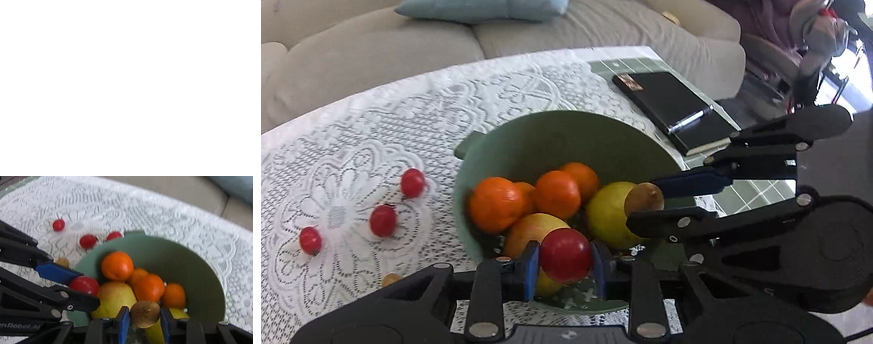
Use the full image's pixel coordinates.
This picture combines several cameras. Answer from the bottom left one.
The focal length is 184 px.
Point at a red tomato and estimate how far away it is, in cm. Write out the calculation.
Pixel: (84, 285)
Edge pixels: (72, 280), (100, 289)
Span in the image = √((100 − 72)² + (289 − 280)²) = 29 px
Real span ≈ 2.8 cm
Distance from the camera = focal length × real span / span in the image = 184 × 2.8 / 29 = 17.8 cm
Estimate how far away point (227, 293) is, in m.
0.32
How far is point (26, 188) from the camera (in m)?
0.56
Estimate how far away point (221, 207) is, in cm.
60.9
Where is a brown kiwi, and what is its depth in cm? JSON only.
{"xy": [145, 314], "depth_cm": 14.2}
